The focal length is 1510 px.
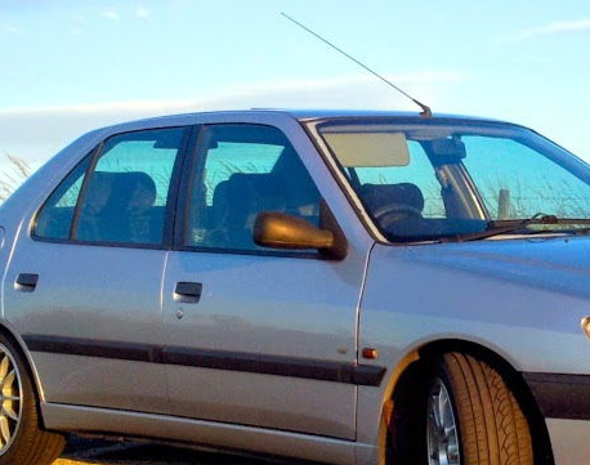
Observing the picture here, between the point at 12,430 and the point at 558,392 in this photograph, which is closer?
the point at 558,392

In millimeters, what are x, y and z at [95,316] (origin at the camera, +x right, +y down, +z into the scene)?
(-843, 354, 6595)

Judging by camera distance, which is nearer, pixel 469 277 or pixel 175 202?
pixel 469 277

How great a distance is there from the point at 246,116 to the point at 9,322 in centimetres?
154

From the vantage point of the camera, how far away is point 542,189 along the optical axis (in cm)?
637

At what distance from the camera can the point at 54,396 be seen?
683cm

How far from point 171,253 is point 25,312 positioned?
97cm

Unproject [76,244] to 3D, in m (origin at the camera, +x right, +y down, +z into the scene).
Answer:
(-0.97, 0.05, 6.92)

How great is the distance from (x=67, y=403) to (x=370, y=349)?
6.16 feet

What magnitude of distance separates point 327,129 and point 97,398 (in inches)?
60.9

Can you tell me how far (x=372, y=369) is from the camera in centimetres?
540

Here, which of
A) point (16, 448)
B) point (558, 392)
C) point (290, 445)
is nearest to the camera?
point (558, 392)

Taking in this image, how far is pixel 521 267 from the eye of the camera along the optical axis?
515cm

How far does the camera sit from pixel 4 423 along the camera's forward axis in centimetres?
712

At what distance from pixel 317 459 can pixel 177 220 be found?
1294 millimetres

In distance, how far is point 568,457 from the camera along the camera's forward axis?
4.85 meters

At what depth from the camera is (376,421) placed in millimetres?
5388

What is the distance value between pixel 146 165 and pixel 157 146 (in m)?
0.10

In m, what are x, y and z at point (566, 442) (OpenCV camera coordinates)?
(0.87, 0.67, 4.84)

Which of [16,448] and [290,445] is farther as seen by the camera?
[16,448]

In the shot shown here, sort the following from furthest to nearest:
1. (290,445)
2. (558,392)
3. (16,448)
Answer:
(16,448) → (290,445) → (558,392)

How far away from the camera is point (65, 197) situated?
7.17m

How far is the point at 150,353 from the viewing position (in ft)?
20.6
